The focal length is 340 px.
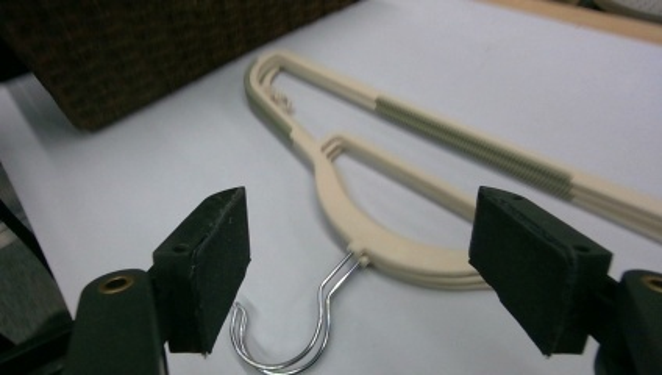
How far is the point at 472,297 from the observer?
0.596ft

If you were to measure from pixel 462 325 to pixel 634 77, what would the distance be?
282mm

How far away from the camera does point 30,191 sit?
10.19 inches

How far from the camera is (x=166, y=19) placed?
0.288 meters

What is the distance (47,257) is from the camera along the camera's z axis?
0.717 feet

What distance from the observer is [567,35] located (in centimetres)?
34.5

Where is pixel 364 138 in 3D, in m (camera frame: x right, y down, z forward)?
(0.028, -0.040, 0.271)

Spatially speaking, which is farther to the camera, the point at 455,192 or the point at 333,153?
the point at 333,153

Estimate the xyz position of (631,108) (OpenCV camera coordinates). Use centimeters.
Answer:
(23.9, -6.3, 26.6)

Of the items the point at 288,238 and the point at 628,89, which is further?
the point at 628,89

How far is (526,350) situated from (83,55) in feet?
1.160

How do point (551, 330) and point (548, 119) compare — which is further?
point (548, 119)

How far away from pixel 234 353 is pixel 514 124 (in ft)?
0.837

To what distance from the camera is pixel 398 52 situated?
350 mm

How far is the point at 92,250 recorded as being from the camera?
0.220 meters

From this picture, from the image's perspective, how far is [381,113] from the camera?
287 mm

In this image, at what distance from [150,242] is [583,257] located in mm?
229

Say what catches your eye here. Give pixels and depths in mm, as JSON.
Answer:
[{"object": "hook", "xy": [319, 330], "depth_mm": 177}]
